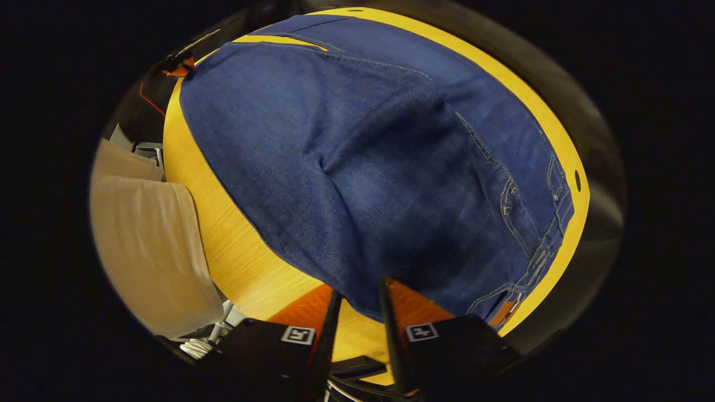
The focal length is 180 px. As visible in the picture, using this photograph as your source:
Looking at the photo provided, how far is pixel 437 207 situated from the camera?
12.2 centimetres

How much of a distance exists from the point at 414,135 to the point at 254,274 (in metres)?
0.19

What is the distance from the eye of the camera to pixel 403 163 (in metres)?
0.12

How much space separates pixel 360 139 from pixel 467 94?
0.14 m

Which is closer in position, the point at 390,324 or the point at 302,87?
the point at 390,324

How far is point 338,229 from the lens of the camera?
4.77 inches

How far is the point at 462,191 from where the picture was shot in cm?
12.3

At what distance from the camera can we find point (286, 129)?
128mm

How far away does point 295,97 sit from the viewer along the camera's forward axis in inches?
5.05

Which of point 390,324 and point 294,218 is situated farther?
point 294,218

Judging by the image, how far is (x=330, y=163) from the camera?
4.87 inches

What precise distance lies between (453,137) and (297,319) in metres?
0.18

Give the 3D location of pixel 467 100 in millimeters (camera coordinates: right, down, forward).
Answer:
(109, -119, 125)

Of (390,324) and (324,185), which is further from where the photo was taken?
(324,185)

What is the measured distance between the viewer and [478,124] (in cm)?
12.3

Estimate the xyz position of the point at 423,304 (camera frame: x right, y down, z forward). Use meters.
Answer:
(0.039, 0.067, 0.087)

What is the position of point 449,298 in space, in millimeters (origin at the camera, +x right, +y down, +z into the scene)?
(75, 87, 116)

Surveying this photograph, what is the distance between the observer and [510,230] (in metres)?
0.12

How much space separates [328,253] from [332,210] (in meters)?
0.03

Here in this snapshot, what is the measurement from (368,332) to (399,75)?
27.6 cm

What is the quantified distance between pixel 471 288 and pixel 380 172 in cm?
13.4
